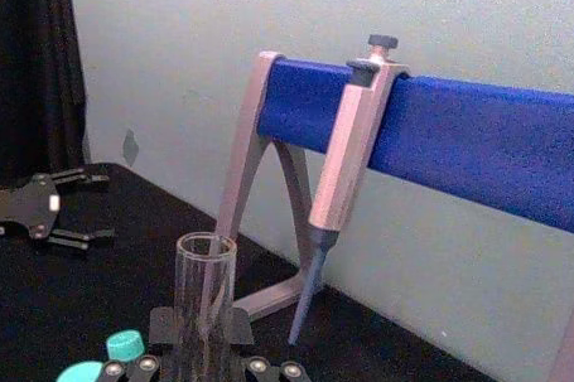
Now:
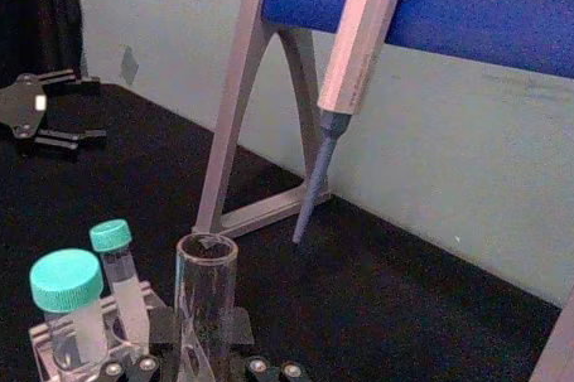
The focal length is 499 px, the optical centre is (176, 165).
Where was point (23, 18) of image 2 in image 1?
[31, 100]
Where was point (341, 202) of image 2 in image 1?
[335, 292]
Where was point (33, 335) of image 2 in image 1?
out of view
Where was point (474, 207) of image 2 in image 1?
[459, 305]
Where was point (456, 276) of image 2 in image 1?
[445, 372]
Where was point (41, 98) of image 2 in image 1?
[54, 198]
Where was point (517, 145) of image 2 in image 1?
[493, 250]
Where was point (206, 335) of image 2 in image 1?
moved
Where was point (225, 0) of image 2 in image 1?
[223, 98]
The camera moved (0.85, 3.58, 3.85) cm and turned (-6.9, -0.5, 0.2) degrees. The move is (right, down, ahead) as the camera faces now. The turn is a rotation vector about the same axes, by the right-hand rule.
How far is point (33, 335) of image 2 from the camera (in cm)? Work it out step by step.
Match in image 1: out of view, so can't triangulate
Depth by eye ≈ 27.5 cm
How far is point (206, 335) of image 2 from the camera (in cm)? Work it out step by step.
Match in image 1: it moved, so can't triangulate
Depth by eye ≈ 13.8 cm
